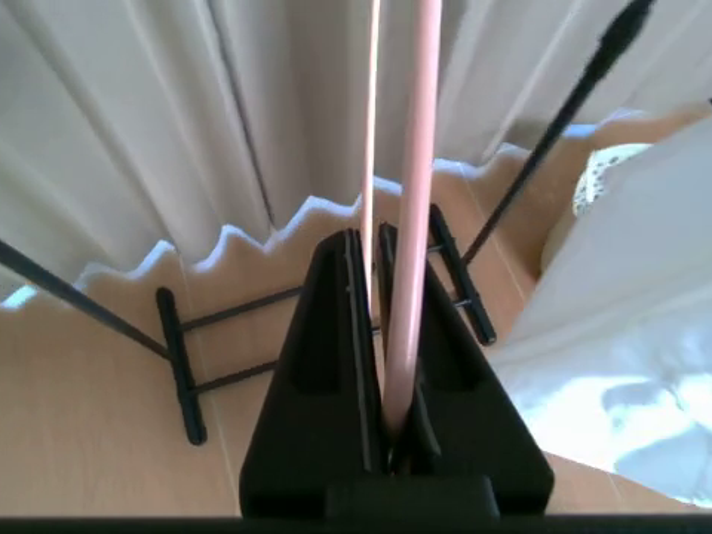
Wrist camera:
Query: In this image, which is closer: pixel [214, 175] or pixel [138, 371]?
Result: From the camera's viewpoint, the closer of pixel [214, 175] and pixel [138, 371] is pixel [214, 175].
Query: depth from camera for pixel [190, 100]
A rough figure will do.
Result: Seen from the camera, pixel [190, 100] lies at a depth of 80 cm.
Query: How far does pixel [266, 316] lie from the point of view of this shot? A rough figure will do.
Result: The camera is separated from pixel [266, 316] by 125 cm.
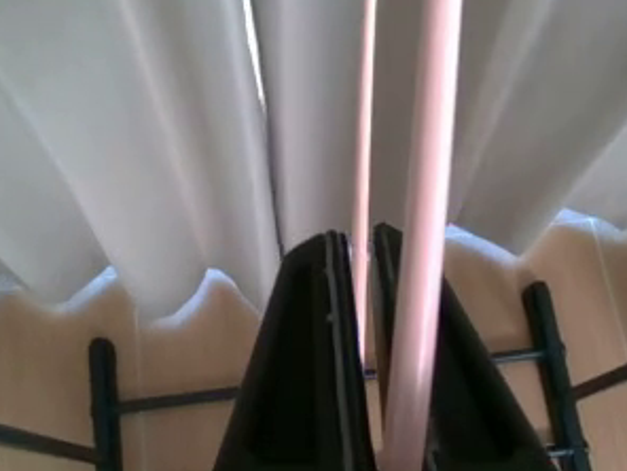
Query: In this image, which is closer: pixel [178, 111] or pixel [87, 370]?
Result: From the camera's viewpoint, the closer of pixel [178, 111] and pixel [87, 370] is pixel [178, 111].
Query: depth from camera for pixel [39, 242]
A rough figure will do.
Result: Seen from the camera, pixel [39, 242] lies at a depth of 96 cm.
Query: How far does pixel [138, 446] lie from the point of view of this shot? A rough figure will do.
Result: The camera is separated from pixel [138, 446] by 112 cm.
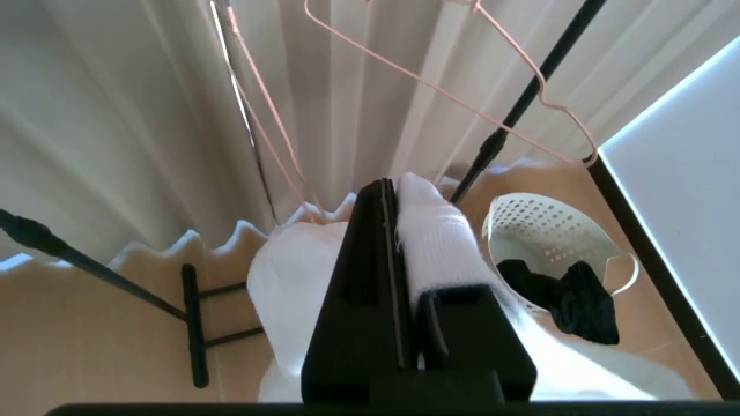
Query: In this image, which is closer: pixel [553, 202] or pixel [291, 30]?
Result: From the camera's viewpoint, the closer of pixel [553, 202] and pixel [291, 30] is pixel [291, 30].
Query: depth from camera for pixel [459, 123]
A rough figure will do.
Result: Seen from the camera, pixel [459, 123] lies at a depth of 113 cm.
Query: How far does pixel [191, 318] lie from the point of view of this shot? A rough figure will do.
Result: The camera is separated from pixel [191, 318] by 122 cm.
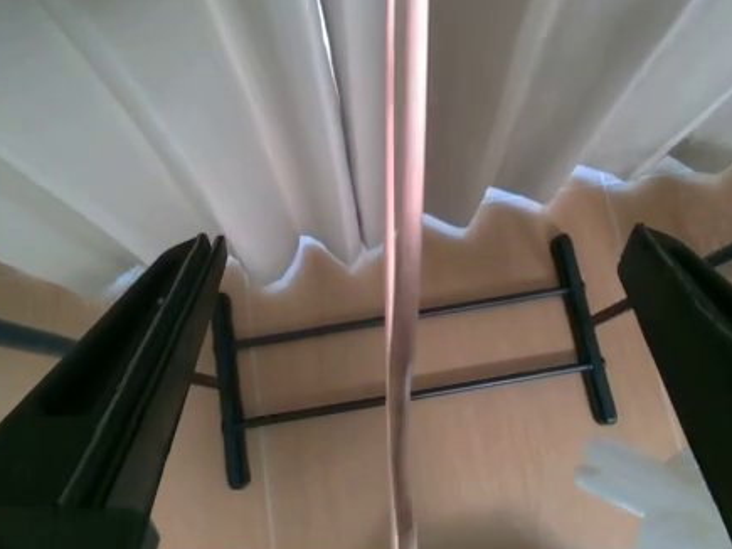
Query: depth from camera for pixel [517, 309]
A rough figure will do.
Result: Seen from the camera, pixel [517, 309] lies at a depth of 118 cm.
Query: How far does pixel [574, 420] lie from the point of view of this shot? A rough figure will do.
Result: The camera is separated from pixel [574, 420] by 112 cm.
